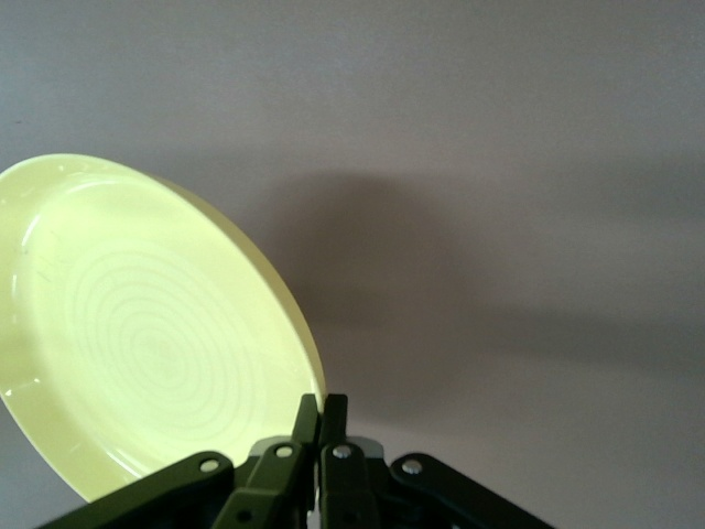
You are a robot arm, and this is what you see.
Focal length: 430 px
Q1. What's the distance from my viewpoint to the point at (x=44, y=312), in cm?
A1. Roughly 20.4 cm.

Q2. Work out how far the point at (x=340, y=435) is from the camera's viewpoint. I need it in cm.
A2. Looks like 13.0 cm.

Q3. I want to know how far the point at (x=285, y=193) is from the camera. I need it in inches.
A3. Its depth is about 11.5 in.

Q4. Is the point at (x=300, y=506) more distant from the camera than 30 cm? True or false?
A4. False.

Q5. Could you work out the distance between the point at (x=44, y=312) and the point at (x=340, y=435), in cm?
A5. My estimate is 16.6 cm.

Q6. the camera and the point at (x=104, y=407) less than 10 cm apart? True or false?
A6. False.

